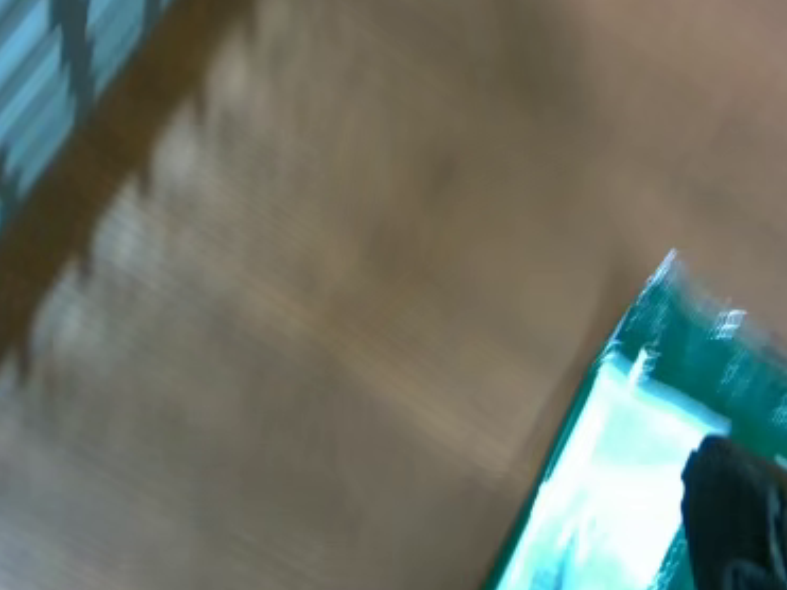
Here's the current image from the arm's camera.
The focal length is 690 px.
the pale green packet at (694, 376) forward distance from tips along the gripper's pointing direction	6 inches
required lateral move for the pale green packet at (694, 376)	Right
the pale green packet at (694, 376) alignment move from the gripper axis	6 inches right, then 4 inches down
